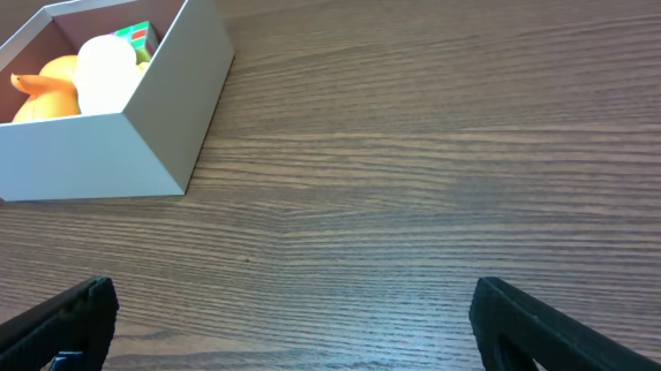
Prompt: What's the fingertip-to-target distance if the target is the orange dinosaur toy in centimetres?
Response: 33.6

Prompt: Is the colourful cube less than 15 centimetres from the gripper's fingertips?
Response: no

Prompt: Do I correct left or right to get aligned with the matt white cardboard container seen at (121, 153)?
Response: left

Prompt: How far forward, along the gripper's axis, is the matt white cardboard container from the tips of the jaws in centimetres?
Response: 16.7

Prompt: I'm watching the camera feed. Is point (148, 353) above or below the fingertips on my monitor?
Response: below

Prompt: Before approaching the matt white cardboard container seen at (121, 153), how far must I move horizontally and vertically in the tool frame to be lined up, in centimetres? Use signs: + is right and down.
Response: [-11.7, 3.2]

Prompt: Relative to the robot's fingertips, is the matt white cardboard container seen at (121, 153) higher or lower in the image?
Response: higher

